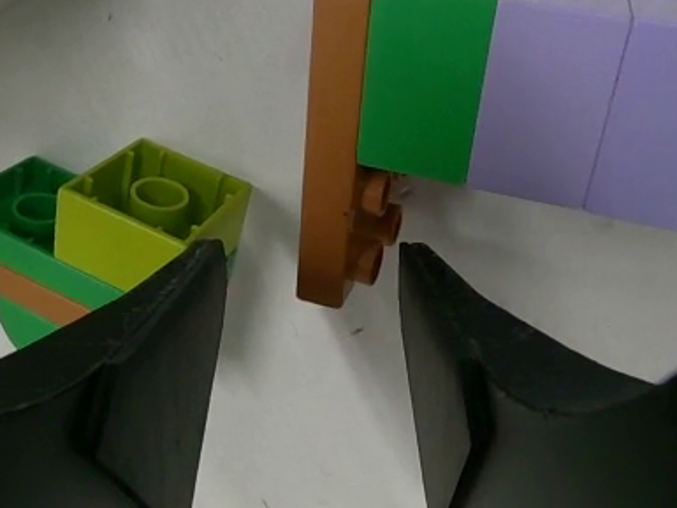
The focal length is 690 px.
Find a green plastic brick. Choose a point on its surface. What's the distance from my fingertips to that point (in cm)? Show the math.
Where the fingertips would meet: at (306, 258), depth ≈ 14.9 cm
Green plastic brick: at (436, 2), depth ≈ 10.4 cm
Forward = object depth - fingertip depth = 10.4 - 14.9 = -4.5 cm
Right of the fingertips ≈ 2.1 cm
Down from the fingertips ≈ -4.4 cm
Distance = √(forward² + right² + down²) = √((-4.5)² + 2.1² + (-4.4)²) = 6.6 cm
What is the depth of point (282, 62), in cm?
15.1
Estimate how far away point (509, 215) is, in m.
0.148
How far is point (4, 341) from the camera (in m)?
0.225
